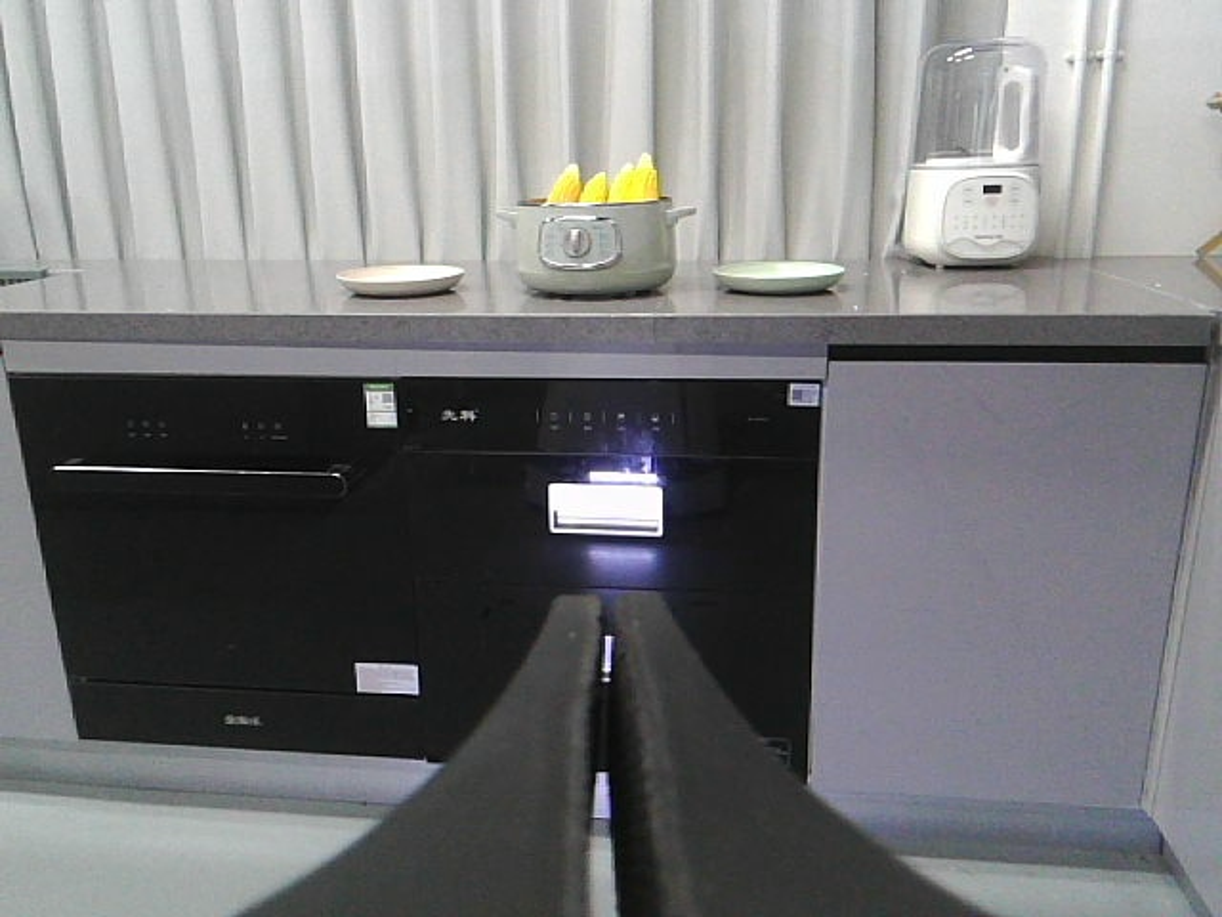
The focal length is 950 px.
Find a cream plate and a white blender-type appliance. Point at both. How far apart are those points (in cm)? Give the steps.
Cream plate: pixel (398, 279), depth ≈ 152.8 cm
White blender-type appliance: pixel (969, 165), depth ≈ 153.5 cm
Offset across the image ≈ 93.3 cm
Depth offset = 153.5 − 152.8 = 0.7 cm
Distance = √(offset across the image² + depth offset²) = √(93.3² + 0.7²) = 93.3 cm
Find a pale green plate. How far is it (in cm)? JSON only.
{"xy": [779, 279], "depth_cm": 142.0}
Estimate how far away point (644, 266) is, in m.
1.347
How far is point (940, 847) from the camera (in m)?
1.402
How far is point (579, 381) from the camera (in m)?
1.290
